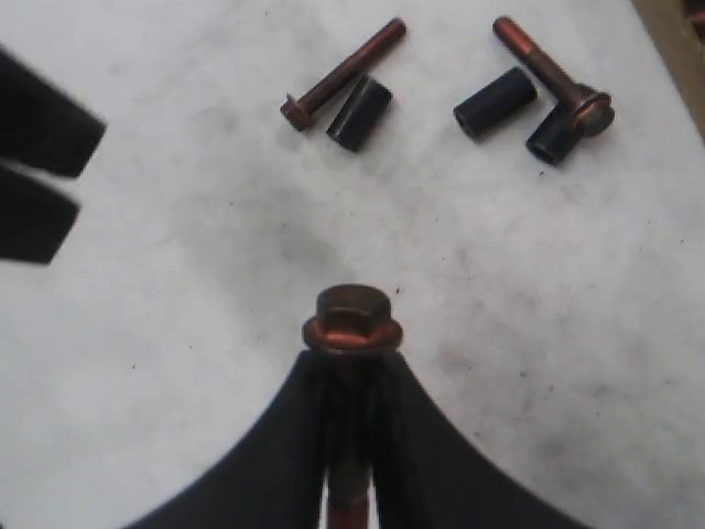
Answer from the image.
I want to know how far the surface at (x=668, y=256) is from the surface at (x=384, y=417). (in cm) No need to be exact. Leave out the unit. 19
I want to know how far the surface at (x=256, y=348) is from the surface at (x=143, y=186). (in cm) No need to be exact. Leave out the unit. 11
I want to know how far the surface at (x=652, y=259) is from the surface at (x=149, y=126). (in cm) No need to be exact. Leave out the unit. 26
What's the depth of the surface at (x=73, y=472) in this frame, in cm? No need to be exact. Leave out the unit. 29
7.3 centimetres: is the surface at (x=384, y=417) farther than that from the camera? yes
